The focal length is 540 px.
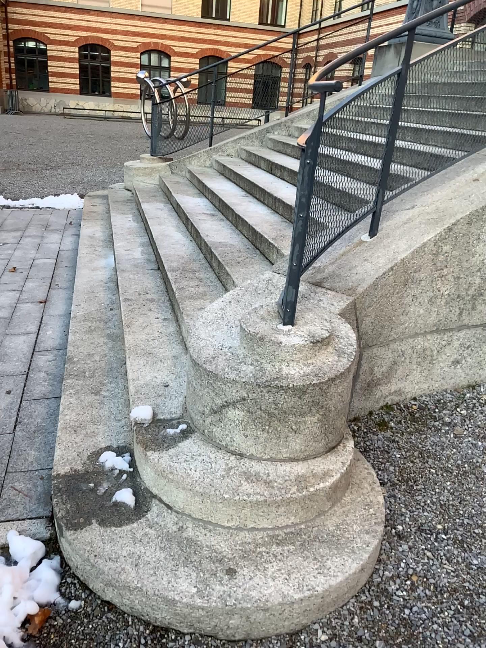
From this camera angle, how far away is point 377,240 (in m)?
2.79

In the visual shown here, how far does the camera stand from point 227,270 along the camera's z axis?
343cm

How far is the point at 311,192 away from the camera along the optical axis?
246 cm

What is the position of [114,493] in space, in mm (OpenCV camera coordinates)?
(-480, 662, 2008)

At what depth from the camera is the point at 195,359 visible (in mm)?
2145

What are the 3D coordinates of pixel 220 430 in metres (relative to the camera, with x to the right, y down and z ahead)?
(-0.08, 0.44, 2.07)

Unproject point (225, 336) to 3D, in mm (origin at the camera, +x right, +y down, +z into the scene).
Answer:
(-70, 82, 2229)

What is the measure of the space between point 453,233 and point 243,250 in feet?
4.82

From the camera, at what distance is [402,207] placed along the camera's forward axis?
2.94m

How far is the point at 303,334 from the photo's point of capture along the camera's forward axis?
6.76ft

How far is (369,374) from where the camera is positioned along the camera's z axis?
111 inches

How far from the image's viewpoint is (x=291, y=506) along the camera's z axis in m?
1.90

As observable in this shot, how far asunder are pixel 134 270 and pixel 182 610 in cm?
283

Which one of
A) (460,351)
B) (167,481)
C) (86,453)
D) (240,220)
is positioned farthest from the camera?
(240,220)

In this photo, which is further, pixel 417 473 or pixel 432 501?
pixel 417 473

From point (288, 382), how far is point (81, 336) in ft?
6.08

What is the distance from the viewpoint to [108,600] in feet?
5.81

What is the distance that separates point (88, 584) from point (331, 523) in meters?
0.87

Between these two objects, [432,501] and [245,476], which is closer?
[245,476]

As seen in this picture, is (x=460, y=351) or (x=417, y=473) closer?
(x=417, y=473)

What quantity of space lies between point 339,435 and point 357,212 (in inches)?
45.8

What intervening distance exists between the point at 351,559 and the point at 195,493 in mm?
579

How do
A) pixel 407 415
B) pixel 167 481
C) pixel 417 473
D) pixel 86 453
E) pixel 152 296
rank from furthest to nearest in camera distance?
1. pixel 152 296
2. pixel 407 415
3. pixel 417 473
4. pixel 86 453
5. pixel 167 481
